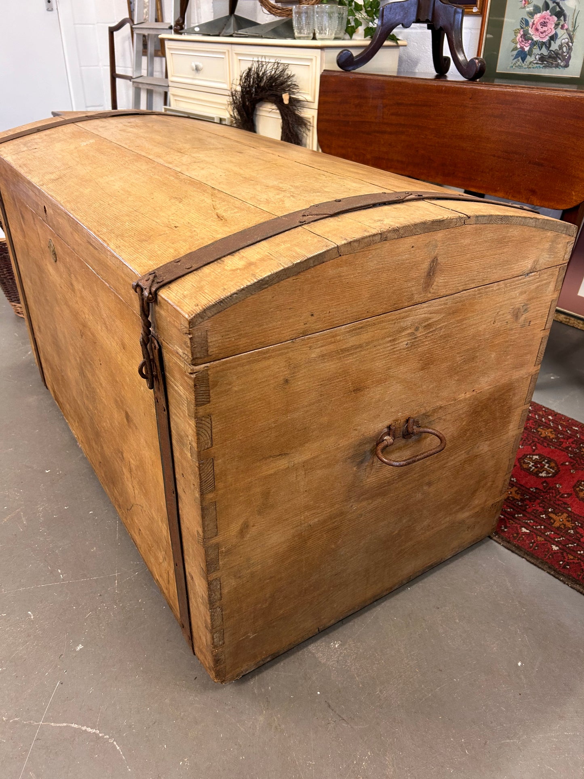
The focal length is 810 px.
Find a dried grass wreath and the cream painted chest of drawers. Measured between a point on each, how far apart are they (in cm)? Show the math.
Dried grass wreath: at (271, 92), depth ≈ 270.3 cm
Cream painted chest of drawers: at (233, 55), depth ≈ 296.0 cm
Gap in the image plane ≈ 27.2 cm
Depth gap = 296.0 - 270.3 = 25.7 cm
Total distance = sqrt(gap in the image plane^2 + depth gap^2) = sqrt(27.2^2 + 25.7^2) = 37.4 cm
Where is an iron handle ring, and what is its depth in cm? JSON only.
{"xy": [407, 434], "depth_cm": 154.3}
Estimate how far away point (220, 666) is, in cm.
154.2
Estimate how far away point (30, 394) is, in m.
2.394
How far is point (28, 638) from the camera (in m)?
1.666
